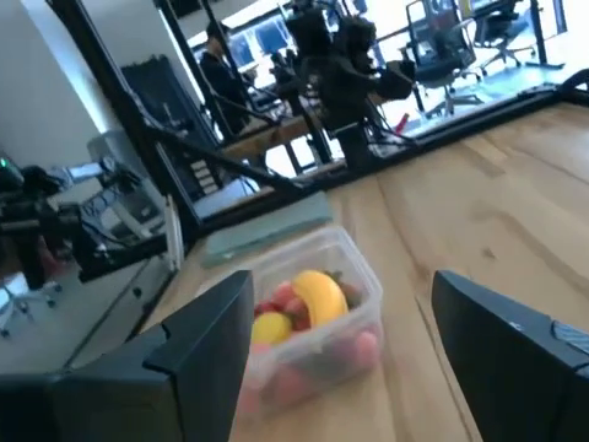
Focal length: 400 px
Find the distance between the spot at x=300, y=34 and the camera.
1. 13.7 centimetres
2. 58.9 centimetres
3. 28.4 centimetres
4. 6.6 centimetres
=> 2. 58.9 centimetres
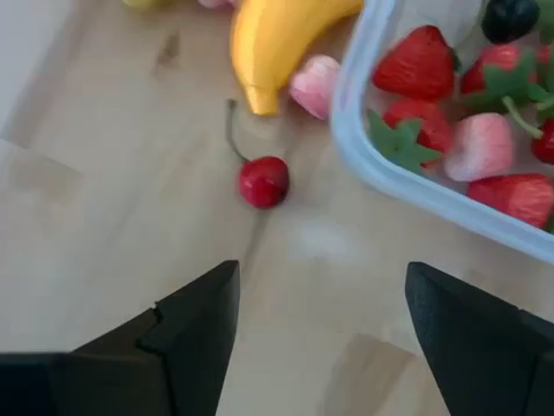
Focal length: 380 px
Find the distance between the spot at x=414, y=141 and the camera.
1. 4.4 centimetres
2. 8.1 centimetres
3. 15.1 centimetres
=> 3. 15.1 centimetres
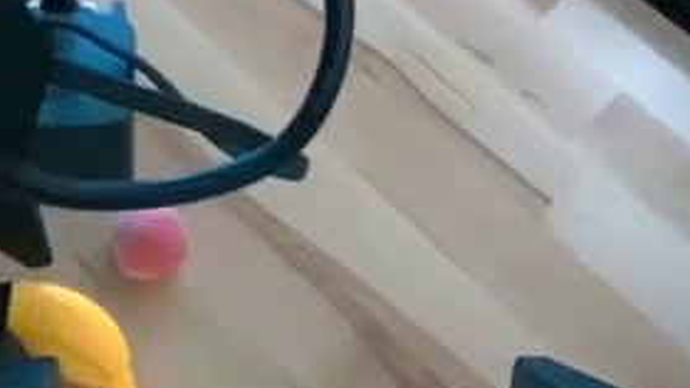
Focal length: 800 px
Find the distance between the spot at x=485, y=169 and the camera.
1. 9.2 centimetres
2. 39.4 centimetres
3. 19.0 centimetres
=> 2. 39.4 centimetres
